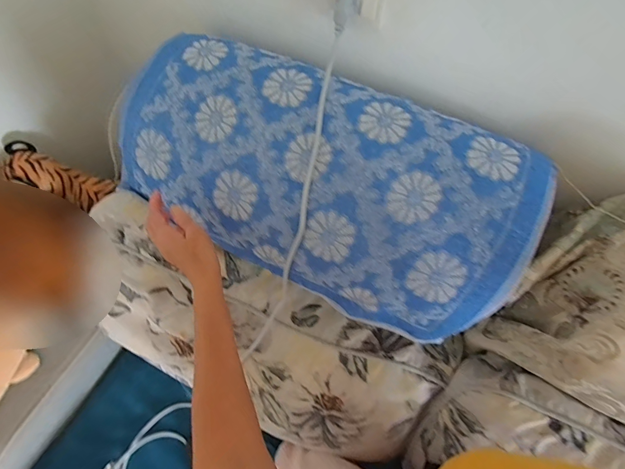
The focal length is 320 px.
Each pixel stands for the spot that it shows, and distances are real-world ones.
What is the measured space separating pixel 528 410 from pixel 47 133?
3.704 ft

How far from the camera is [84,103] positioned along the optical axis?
78.5 centimetres

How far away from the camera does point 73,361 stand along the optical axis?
76.6 cm

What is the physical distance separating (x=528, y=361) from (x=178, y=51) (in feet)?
2.559

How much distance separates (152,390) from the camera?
795 millimetres

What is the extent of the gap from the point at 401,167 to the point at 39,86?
0.808 meters

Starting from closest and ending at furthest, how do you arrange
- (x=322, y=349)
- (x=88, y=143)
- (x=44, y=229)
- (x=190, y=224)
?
(x=190, y=224), (x=322, y=349), (x=44, y=229), (x=88, y=143)

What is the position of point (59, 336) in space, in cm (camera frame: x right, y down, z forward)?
(-57.8, 23.1, 73.5)

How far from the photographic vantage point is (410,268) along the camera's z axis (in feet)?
1.483

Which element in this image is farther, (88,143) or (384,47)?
(88,143)

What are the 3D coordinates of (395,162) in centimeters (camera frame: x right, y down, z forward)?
(11.7, -10.2, 45.4)

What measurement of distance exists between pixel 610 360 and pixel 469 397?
0.698 feet

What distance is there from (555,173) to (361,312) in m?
0.357

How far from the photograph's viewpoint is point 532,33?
430mm

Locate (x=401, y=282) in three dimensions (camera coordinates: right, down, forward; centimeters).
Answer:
(12.8, 6.8, 46.3)

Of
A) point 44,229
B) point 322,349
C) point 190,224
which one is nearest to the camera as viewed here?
point 190,224

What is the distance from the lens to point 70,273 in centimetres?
74.1

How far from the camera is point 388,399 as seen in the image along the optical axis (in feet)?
1.977

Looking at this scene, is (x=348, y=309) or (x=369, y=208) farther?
(x=348, y=309)

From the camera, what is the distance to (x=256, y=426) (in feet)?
1.166

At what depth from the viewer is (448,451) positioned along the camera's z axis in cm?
61.3

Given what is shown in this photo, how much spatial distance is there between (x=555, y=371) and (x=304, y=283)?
41.5 centimetres

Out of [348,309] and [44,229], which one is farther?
[44,229]
